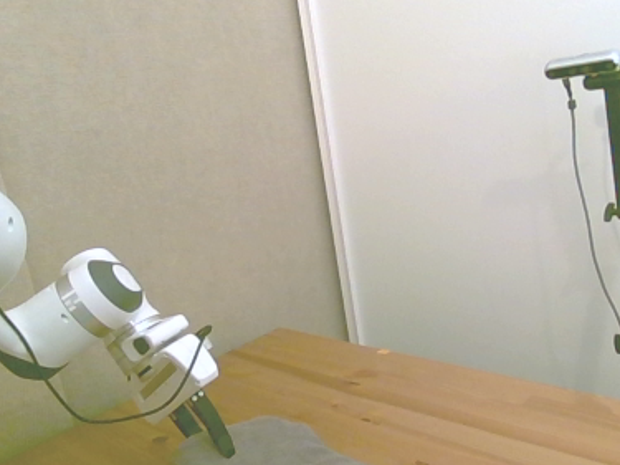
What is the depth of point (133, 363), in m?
0.899
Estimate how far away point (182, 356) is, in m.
0.863
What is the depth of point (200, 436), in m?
0.955
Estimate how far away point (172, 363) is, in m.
0.886
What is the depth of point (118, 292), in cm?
82.9
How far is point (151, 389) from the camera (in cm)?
94.9
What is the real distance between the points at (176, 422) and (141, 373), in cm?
9.6
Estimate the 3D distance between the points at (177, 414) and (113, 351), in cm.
13.0
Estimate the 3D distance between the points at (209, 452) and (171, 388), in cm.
11.8
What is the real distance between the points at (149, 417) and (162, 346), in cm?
17.4
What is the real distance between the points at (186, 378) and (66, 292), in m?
0.186
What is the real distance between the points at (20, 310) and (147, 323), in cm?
16.0
